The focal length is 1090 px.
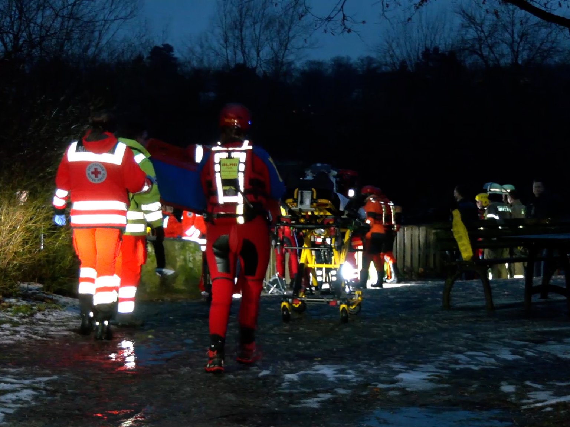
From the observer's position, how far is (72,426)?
5.74 m

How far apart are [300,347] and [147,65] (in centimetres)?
5044

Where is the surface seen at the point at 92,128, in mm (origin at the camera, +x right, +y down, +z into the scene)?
(-1601, -707, 9143)

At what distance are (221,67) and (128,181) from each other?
1691 inches

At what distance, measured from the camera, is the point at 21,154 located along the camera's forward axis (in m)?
16.7

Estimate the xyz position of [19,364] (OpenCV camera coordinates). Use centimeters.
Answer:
(-187, 106, 772)

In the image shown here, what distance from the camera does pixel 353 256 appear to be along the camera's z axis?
15.2 metres

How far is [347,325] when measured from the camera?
34.5 ft

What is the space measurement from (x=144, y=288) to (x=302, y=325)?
3504 mm

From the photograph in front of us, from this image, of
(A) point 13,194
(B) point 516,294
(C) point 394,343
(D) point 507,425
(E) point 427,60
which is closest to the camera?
(D) point 507,425

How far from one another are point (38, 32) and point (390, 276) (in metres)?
8.73

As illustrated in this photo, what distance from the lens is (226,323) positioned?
7.78 metres

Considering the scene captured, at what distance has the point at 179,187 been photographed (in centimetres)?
937

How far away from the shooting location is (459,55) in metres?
50.8

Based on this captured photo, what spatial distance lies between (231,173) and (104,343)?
2.14 meters

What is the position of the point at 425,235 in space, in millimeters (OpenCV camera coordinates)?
(3240, 508, 25138)

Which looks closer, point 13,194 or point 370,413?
point 370,413

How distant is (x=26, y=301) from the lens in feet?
37.2

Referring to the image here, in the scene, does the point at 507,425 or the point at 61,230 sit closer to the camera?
the point at 507,425

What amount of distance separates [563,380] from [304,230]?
14.0ft

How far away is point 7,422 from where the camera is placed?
18.8 feet

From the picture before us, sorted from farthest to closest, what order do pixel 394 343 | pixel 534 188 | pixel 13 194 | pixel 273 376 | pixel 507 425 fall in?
pixel 534 188
pixel 13 194
pixel 394 343
pixel 273 376
pixel 507 425
